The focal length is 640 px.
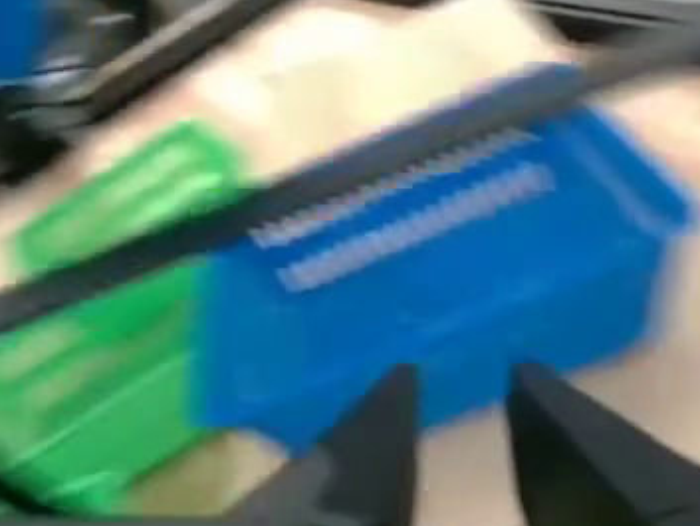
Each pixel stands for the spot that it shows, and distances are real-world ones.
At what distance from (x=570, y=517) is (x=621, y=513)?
15 mm

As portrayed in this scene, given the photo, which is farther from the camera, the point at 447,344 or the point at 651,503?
the point at 447,344

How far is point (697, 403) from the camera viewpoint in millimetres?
188

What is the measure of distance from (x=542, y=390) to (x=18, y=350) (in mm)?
354

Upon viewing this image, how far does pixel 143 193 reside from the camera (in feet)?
1.580

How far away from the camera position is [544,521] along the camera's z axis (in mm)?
83

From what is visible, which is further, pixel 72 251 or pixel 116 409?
pixel 72 251

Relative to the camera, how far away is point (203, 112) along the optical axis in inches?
25.88

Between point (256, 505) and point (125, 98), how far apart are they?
2.491 feet

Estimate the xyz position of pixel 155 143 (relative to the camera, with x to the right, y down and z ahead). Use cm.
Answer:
(-14.0, -8.6, 47.4)

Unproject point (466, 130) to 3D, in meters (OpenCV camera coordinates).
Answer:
(0.018, -0.020, 0.095)

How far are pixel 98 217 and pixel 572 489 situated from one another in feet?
1.509

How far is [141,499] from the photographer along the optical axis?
0.328 metres

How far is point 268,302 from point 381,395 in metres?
0.191

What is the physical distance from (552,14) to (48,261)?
40.5cm

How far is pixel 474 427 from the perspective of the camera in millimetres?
221

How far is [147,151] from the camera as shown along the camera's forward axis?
0.474m

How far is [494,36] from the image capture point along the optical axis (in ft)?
1.389

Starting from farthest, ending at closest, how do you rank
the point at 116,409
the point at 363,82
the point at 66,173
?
1. the point at 66,173
2. the point at 363,82
3. the point at 116,409

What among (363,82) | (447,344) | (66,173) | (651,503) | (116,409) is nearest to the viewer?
(651,503)

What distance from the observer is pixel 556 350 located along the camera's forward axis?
8.18 inches

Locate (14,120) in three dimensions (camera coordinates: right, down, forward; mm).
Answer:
(-351, -150, 693)
